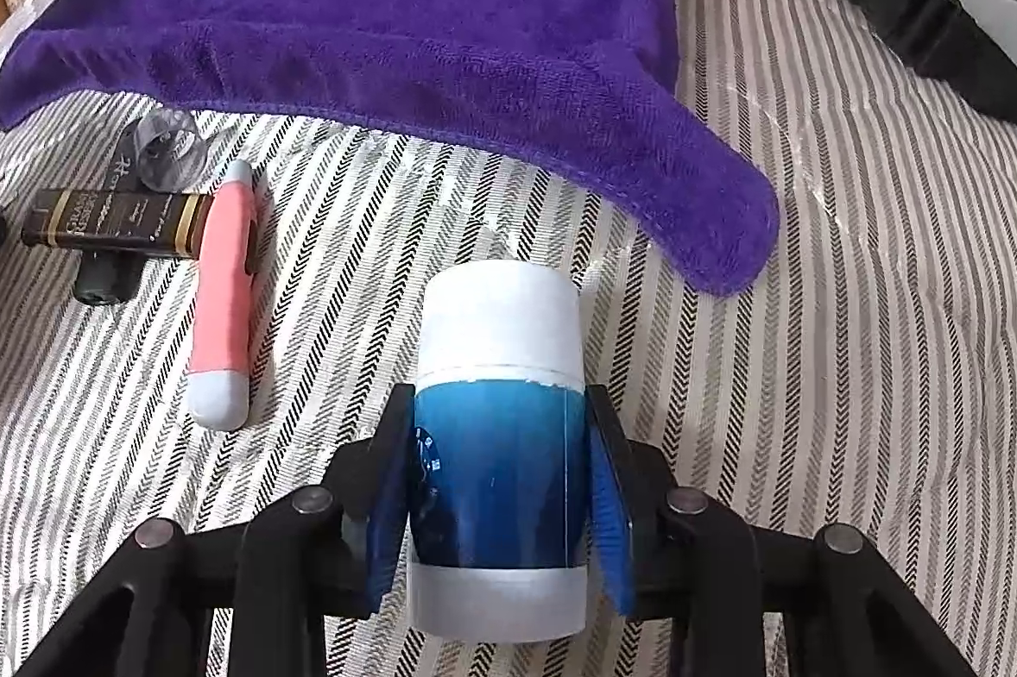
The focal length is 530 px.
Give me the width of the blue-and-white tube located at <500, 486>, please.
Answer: 3.2 centimeters
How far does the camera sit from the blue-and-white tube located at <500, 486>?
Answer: 8.8 centimeters
